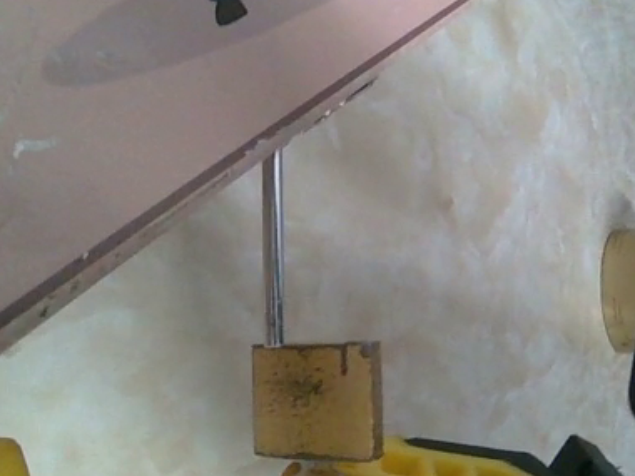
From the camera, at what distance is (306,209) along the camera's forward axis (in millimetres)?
232

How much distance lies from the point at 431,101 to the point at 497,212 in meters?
0.08

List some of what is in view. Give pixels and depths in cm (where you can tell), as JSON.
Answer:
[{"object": "tin", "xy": [632, 291]}, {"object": "padlock", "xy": [314, 400], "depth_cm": 14.1}]

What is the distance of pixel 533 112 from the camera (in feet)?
1.29

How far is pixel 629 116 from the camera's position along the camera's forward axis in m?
0.55

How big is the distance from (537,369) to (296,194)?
22.0 centimetres

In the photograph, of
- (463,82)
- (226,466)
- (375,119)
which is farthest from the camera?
(463,82)

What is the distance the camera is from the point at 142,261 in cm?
18.1

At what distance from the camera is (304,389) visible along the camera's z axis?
14.3cm

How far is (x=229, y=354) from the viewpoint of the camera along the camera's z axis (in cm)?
20.2

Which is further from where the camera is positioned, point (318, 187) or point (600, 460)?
point (318, 187)

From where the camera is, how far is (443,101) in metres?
0.31

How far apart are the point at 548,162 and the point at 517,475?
286 millimetres

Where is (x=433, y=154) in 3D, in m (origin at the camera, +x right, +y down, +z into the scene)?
(0.054, -0.038, 0.299)

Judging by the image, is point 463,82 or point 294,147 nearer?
point 294,147

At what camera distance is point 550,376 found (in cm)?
39.0

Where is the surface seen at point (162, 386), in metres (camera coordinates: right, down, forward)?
(-0.042, 0.041, 0.184)

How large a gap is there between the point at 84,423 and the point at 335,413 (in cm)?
6.8
